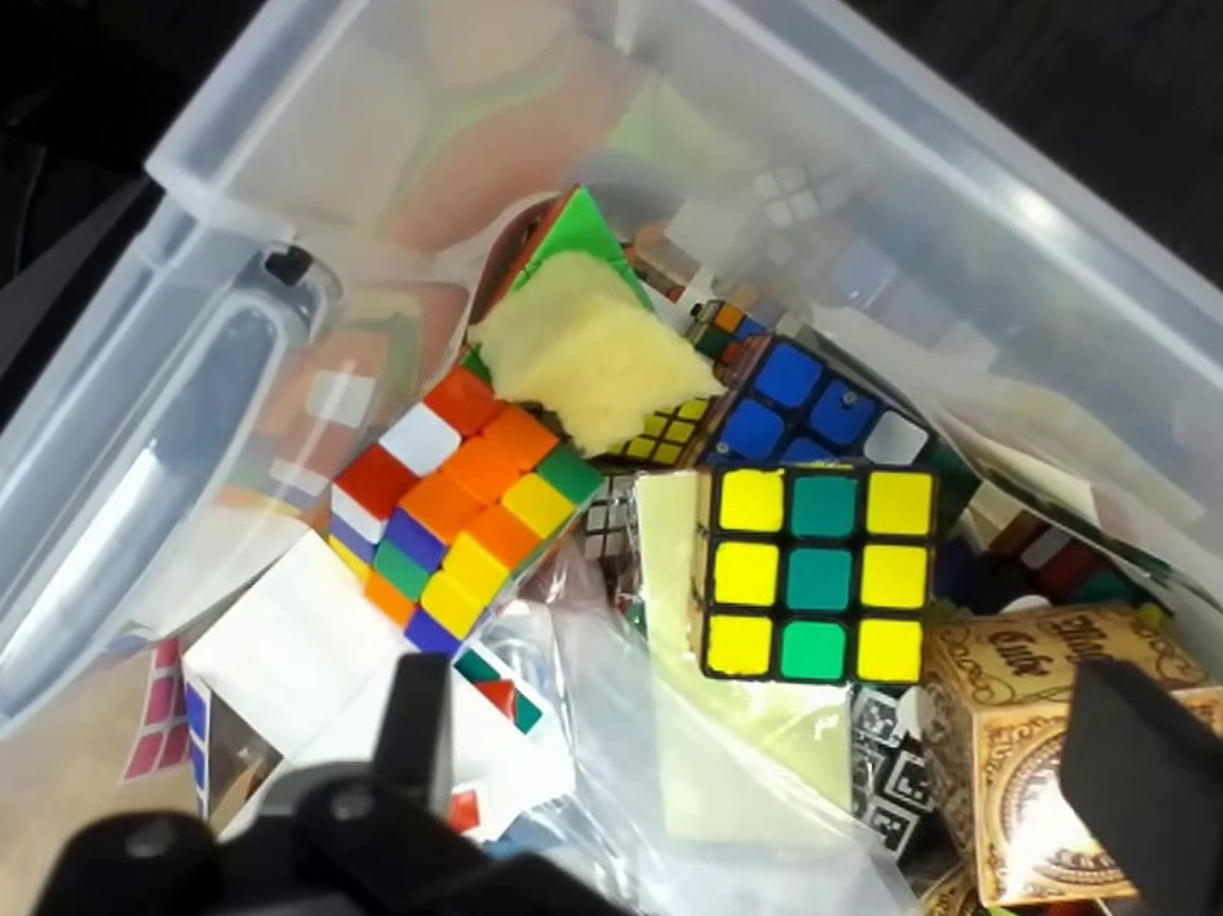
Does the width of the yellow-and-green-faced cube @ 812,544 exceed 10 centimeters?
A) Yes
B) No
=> B) No
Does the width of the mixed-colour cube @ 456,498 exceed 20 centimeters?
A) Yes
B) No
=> B) No
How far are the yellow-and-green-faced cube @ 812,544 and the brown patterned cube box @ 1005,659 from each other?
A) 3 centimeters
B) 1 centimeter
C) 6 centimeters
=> C) 6 centimeters
